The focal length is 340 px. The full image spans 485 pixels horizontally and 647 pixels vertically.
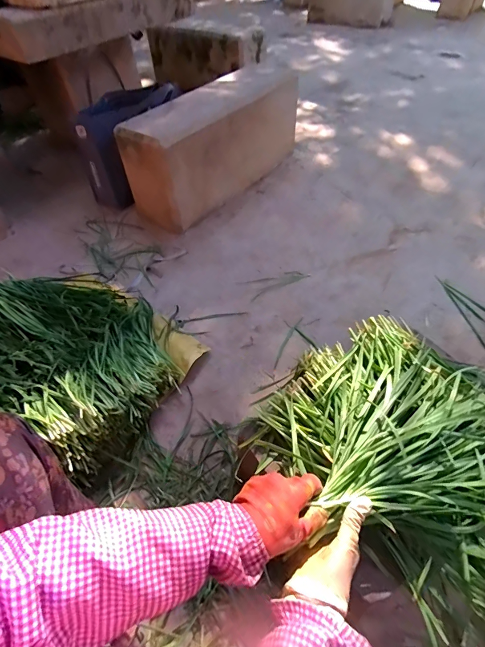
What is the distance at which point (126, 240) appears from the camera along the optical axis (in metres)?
1.196

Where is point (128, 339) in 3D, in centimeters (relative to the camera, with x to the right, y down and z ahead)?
(-28.0, 3.9, 83.1)

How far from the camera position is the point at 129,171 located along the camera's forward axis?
3.637 feet

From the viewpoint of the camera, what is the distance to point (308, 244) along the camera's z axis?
1.139 metres

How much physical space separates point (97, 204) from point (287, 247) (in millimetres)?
742

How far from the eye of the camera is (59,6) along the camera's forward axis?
102.7 centimetres

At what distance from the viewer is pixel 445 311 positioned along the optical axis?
3.143ft

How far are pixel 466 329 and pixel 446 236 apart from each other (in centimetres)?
40.3

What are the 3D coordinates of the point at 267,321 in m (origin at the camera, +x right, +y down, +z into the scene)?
(0.071, -0.004, 0.970)

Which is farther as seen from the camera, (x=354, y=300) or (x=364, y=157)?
(x=364, y=157)

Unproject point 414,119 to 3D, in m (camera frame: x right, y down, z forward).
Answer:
(0.839, -0.995, 1.647)

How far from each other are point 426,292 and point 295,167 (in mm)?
770

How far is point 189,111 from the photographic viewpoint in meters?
1.099

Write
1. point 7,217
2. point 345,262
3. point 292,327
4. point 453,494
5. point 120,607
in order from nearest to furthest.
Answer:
point 120,607, point 453,494, point 292,327, point 345,262, point 7,217

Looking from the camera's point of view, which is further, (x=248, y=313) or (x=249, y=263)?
(x=249, y=263)

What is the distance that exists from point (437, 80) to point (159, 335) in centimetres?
212.3

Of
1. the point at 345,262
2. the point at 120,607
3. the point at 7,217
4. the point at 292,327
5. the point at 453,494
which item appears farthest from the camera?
the point at 7,217

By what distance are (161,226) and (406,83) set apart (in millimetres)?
1686

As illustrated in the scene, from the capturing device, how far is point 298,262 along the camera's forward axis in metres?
1.095

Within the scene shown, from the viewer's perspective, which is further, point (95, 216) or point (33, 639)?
point (95, 216)

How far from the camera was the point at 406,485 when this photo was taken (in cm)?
43.8

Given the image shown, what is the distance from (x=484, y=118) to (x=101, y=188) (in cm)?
178.4

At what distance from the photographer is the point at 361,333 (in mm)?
602
